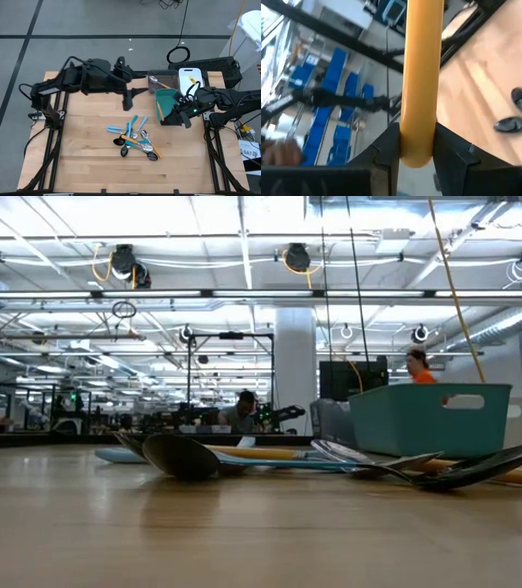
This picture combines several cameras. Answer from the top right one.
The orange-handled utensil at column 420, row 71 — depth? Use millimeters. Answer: 86 mm.
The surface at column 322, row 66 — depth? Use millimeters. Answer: 3830 mm.
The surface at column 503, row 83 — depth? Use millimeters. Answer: 455 mm.
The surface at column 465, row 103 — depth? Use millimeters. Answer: 544 mm.
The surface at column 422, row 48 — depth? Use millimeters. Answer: 85 mm.
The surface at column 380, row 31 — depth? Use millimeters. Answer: 4972 mm.
